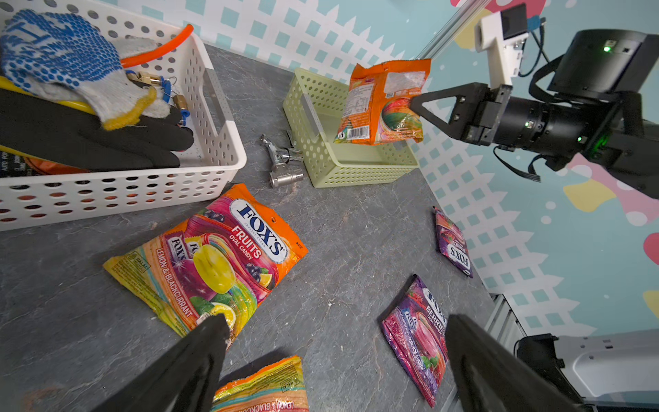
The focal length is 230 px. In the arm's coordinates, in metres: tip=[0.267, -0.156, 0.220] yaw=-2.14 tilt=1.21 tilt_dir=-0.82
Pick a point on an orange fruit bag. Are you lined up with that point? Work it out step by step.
Orange fruit bag: at (381, 103)
Going straight down, the gripper lands at: (216, 367)
Gap right in the image ≈ 0.109 m
Gap up in the image ≈ 0.303 m
Image right, in the arm's axes = (cos(yaw), sin(yaw)) = (cos(-2.14), sin(-2.14)) = (-0.539, -0.842)
Image up, in the arm's axes = (-sin(yaw), cos(yaw)) = (0.842, -0.539)
Move = gap right × image right + gap up × image up = 0.109 × (-0.539, -0.842) + 0.303 × (0.842, -0.539) = (0.196, -0.255) m
New position = tip + move = (0.267, -0.156) + (0.196, -0.255) = (0.463, -0.411) m
Length of the move = √(0.196² + (-0.255)²) = 0.322 m
Lined up (within 0.02 m)? 0.322 ≥ 0.02, so no
